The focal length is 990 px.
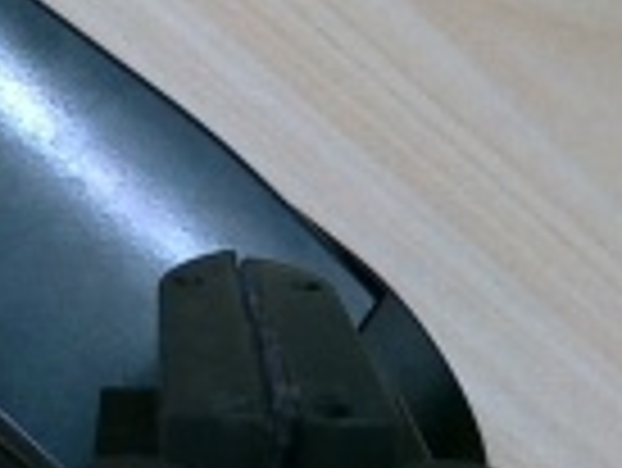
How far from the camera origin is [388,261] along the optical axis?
0.142m

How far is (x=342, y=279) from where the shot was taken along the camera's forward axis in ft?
0.339

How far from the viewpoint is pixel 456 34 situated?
164 millimetres

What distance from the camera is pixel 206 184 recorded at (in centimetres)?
11.9

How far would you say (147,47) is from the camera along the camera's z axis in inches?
5.82

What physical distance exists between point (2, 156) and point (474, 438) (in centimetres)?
6.3

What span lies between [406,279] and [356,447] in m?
0.067

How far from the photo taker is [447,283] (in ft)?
0.470

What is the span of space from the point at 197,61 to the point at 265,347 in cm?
7.4

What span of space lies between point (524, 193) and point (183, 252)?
6.2 centimetres

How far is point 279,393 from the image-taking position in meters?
0.080

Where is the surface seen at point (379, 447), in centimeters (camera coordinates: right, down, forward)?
(0.5, 1.7, 7.7)

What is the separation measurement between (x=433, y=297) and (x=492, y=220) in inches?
0.64

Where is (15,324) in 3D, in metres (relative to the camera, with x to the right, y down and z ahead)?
(-0.034, 0.010, 0.109)

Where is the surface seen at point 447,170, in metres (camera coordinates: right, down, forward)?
(0.019, -0.009, 0.152)

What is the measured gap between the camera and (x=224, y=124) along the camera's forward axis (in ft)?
0.477

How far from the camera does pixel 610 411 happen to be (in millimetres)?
141
